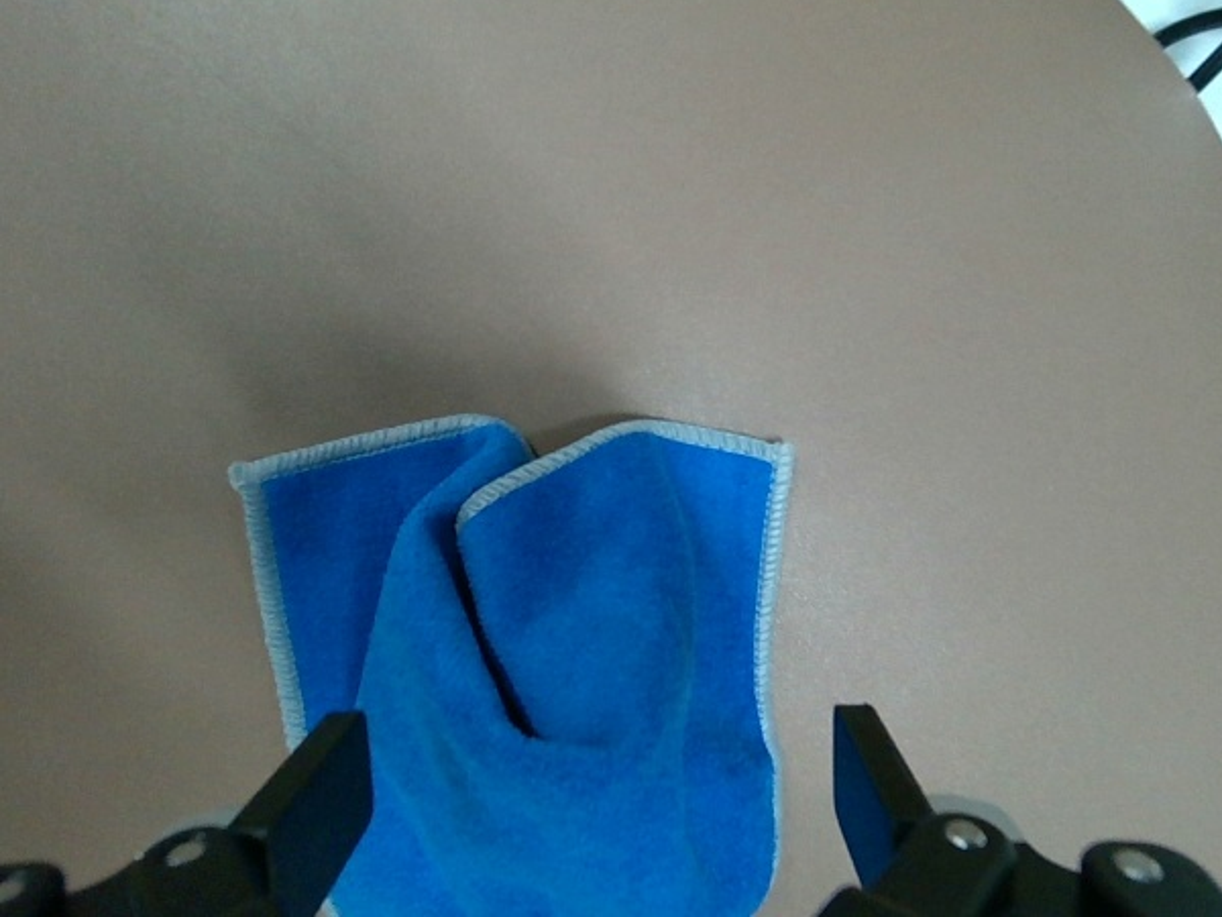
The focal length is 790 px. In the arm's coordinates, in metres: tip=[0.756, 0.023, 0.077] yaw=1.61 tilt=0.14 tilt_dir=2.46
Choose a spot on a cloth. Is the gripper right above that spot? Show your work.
Cloth: at (544, 626)
Going straight down, the gripper lands at: (598, 655)
Offset right in the picture: about -0.014 m
Offset up in the picture: about 0.009 m
Picture right, in the arm's axes = (cos(yaw), sin(yaw)) = (cos(1.61), sin(1.61)) = (-0.039, 0.999)
Picture up, in the arm's axes = (-sin(yaw), cos(yaw)) = (-0.999, -0.039)
Move = offset right * picture right + offset up * picture up = -0.014 * (-0.039, 0.999) + 0.009 * (-0.999, -0.039) = (-0.008, -0.014) m
Goal = tip + move = (0.756, 0.023) + (-0.008, -0.014) = (0.748, 0.009) m
Distance to move = sqrt((-0.008)^2 + (-0.014)^2) = 0.016 m
Lined up (within 0.02 m)? 0.016 < 0.02, so yes
